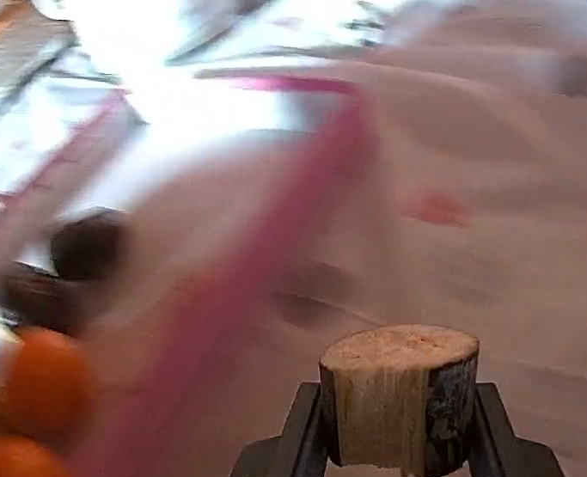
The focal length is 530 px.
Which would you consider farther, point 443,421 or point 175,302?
point 175,302

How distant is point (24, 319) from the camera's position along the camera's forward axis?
0.666 ft

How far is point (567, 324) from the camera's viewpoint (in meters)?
0.163

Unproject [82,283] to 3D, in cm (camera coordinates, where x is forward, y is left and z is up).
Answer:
(24.9, 10.6, -2.1)

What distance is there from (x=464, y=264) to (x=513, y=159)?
67 mm

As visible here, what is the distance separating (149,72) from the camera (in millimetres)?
432

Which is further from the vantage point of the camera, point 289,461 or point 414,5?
point 414,5

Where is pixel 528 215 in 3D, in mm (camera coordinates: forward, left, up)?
(202, -96, 10)

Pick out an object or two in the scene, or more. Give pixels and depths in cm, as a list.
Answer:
- short wooden cylinder [400, 400]: 9.5 cm

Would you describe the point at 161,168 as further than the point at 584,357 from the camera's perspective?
Yes

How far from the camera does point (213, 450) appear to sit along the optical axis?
6.62 inches

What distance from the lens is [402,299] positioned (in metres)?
0.190

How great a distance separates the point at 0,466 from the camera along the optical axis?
144 millimetres

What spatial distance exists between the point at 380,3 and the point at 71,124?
0.878ft

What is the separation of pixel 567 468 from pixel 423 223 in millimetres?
115

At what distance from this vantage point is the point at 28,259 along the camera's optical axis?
0.937ft

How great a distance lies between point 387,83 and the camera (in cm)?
27.9

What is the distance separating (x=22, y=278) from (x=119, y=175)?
0.112 m
